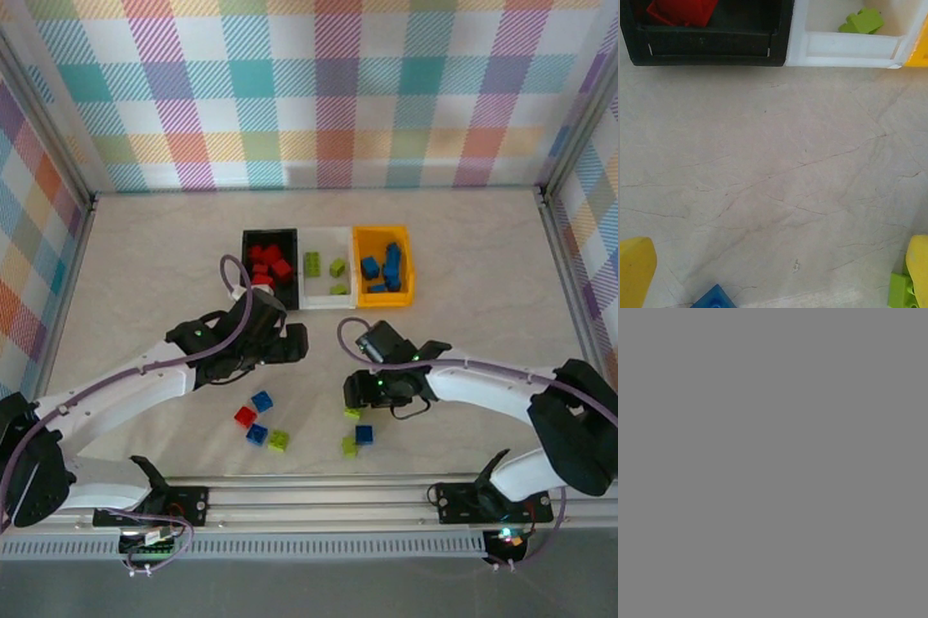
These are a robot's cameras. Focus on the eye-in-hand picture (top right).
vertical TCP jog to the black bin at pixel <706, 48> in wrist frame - 6 cm up
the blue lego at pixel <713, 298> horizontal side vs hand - left
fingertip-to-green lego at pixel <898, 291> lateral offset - 11 cm right
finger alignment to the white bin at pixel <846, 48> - 6 cm right, 6 cm up
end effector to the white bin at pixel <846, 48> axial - 17 cm
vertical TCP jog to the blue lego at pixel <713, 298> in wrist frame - 11 cm down
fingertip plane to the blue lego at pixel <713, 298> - 5 cm
